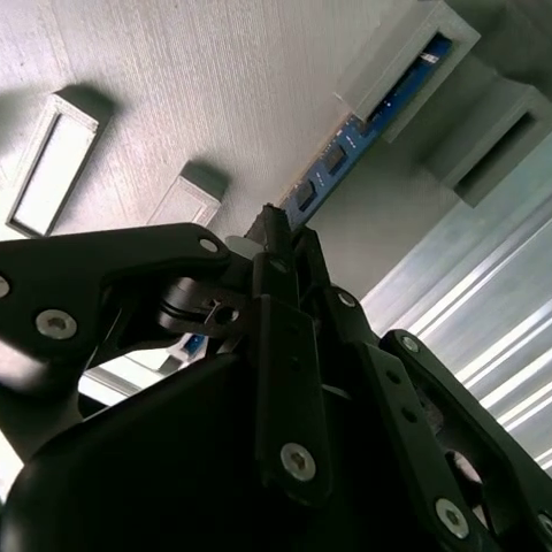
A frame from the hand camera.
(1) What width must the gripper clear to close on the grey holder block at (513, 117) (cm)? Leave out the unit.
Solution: 2
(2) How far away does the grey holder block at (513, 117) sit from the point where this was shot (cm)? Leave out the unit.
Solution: 13
